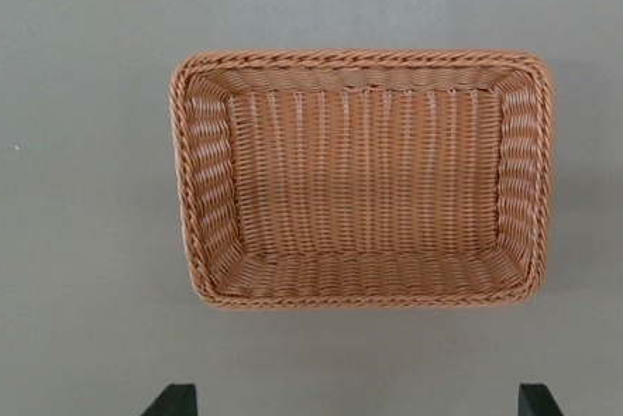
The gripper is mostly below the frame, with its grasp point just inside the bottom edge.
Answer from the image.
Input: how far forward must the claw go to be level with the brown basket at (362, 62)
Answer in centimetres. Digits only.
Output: 33.5
